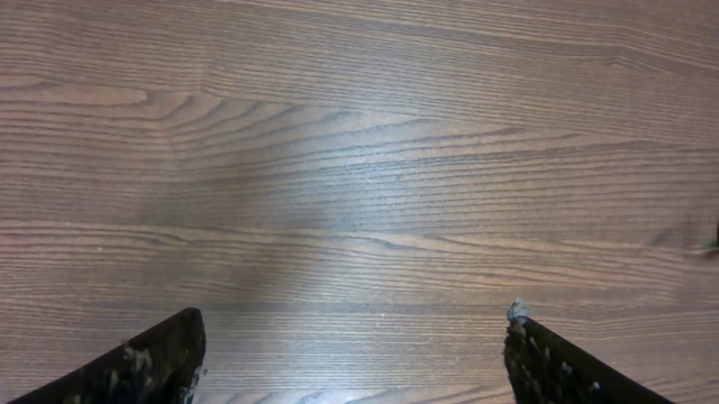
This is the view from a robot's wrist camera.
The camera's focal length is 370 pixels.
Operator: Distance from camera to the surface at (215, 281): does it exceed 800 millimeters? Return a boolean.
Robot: false
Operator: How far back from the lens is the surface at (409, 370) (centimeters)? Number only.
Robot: 38.3
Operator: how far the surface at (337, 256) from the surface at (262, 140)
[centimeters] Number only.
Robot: 13.4
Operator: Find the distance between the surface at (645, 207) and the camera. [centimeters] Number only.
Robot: 42.1
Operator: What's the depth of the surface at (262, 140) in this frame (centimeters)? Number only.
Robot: 34.8
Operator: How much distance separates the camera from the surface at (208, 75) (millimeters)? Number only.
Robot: 337
